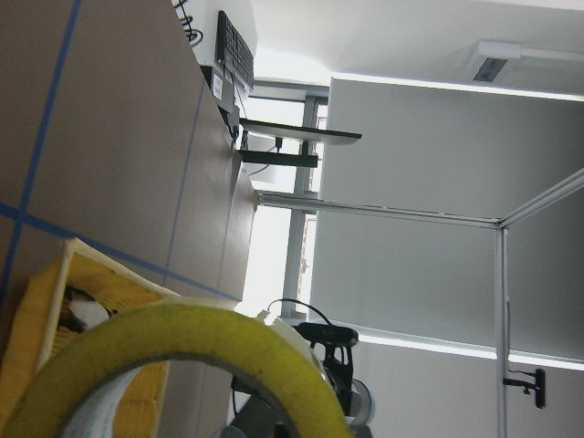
<question>Please report the distance between the lens and the point at [4, 369]. Measure in mm. Roughly is fine.</question>
<answer>about 378 millimeters</answer>
<question>What's the distance to the point at [252, 354] from the camera position (mm)? Roughly is fine.</question>
<answer>about 122 millimeters</answer>
<question>Does the camera see the point at [160, 326] from a shorter distance than the point at [18, 346]? (yes/no)</question>
<answer>yes</answer>
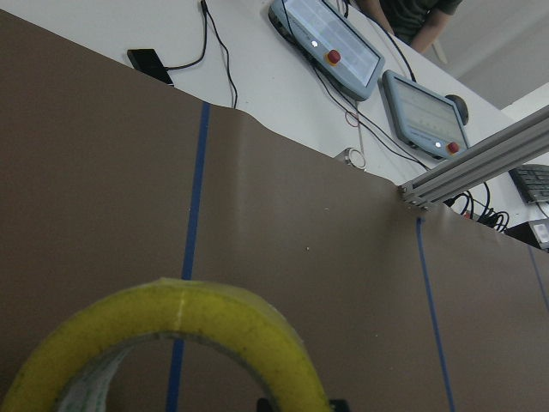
<question>Please report the distance between the lens and the point at [419, 81]. Measure in mm. Roughly is fine.</question>
<answer>about 1084 millimeters</answer>
<question>What's the distance to the point at [108, 321] from the camera position (mm)? Roughly is fine.</question>
<answer>about 104 millimeters</answer>
<question>Does the camera see the point at [473, 353] from a shorter distance than the point at [267, 329]? (yes/no)</question>
<answer>no</answer>
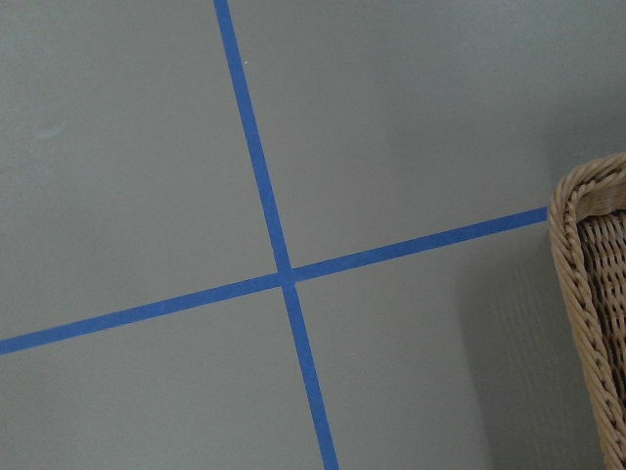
<question>Please report the distance between the lens and the point at [517, 69]. Measure in mm. Roughly is fine.</question>
<answer>about 340 millimeters</answer>
<question>What's the distance to the point at [405, 353] from the camera position (mm)? Roughly is fine.</question>
<answer>about 331 millimeters</answer>
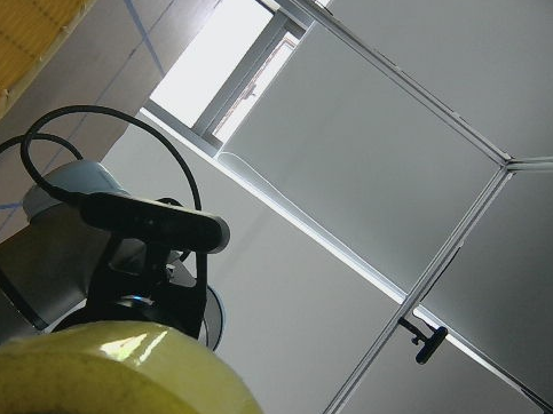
<question>Please report the distance between the lens and the point at [96, 280]. Measure in mm. Roughly is fine.</question>
<answer>about 323 millimeters</answer>
<question>What's the distance to the point at [420, 98] from the camera position (mm)? Roughly is fine.</question>
<answer>about 1472 millimeters</answer>
